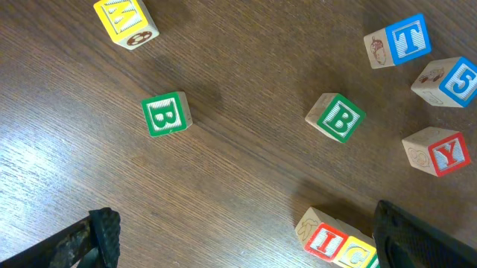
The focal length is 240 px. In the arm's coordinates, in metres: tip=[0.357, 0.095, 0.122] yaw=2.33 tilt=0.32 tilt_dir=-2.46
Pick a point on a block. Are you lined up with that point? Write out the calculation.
Block: pixel (444, 85)
Where the gripper would land: (233, 151)
Gap right in the picture ~ 0.167 m
Gap up in the picture ~ 0.061 m
Picture right, in the arm's axes = (cos(yaw), sin(yaw)) = (cos(2.33), sin(2.33)) = (-0.688, 0.725)
Picture up, in the arm's axes = (-sin(yaw), cos(yaw)) = (-0.725, -0.688)
Move = gap right * picture right + gap up * picture up = 0.167 * (-0.688, 0.725) + 0.061 * (-0.725, -0.688) = (-0.159, 0.079) m
Target = tip + move = (0.357, 0.095) + (-0.159, 0.079) = (0.198, 0.174) m
Length of the move = sqrt((-0.159)**2 + 0.079**2) = 0.178 m
Lined up (within 0.02 m)? 0.178 >= 0.02, so no
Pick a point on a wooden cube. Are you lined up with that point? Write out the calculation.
Wooden cube: pixel (434, 146)
Where the gripper would land: (233, 151)
Gap right in the picture ~ 0.167 m
Gap up in the picture ~ 0.011 m
Picture right, in the arm's axes = (cos(yaw), sin(yaw)) = (cos(2.33), sin(2.33)) = (-0.688, 0.725)
Picture up, in the arm's axes = (-sin(yaw), cos(yaw)) = (-0.725, -0.688)
Move = gap right * picture right + gap up * picture up = 0.167 * (-0.688, 0.725) + 0.011 * (-0.725, -0.688) = (-0.123, 0.114) m
Target = tip + move = (0.357, 0.095) + (-0.123, 0.114) = (0.234, 0.209) m
Length of the move = sqrt((-0.123)**2 + 0.114**2) = 0.168 m
Lined up (within 0.02 m)? 0.168 >= 0.02, so no
